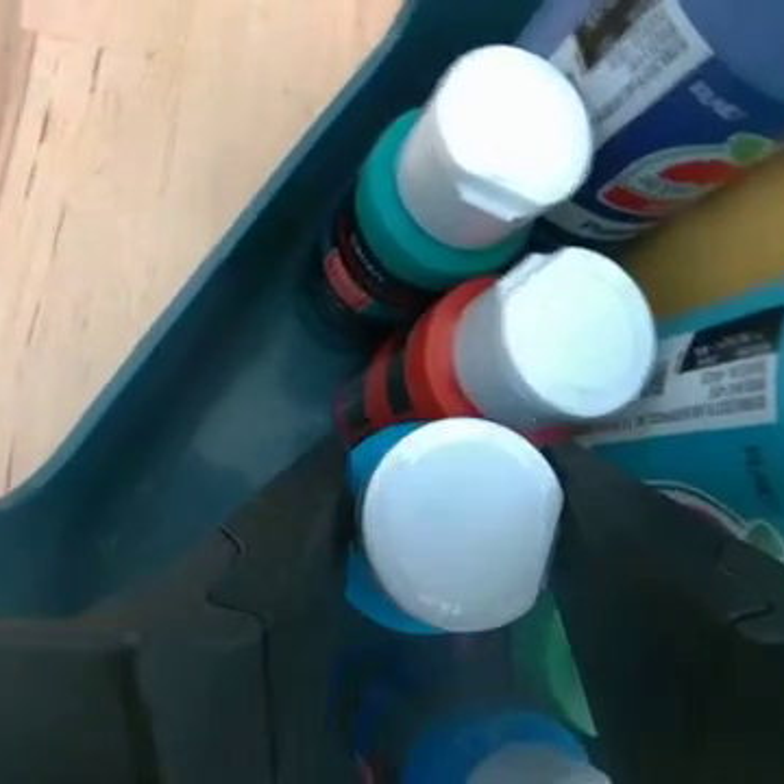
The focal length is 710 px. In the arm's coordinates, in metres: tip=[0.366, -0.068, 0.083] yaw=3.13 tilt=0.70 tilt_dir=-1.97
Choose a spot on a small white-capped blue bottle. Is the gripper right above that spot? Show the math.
Small white-capped blue bottle: at (456, 519)
Going straight down, the gripper lands at: (458, 515)
Gap right in the picture ≈ -0.009 m
Gap up in the picture ≈ -0.003 m
Picture right, in the arm's axes = (cos(yaw), sin(yaw)) = (cos(3.13), sin(3.13)) = (-1.000, 0.012)
Picture up, in the arm's axes = (-sin(yaw), cos(yaw)) = (-0.012, -1.000)
Move = gap right * picture right + gap up * picture up = -0.009 * (-1.000, 0.012) + (-0.003) * (-0.012, -1.000) = (0.009, 0.003) m
New position = tip + move = (0.366, -0.068) + (0.009, 0.003) = (0.375, -0.065) m
Length of the move = sqrt(0.009^2 + 0.003^2) = 0.009 m
Lined up (within 0.02 m)? 0.009 < 0.02, so yes
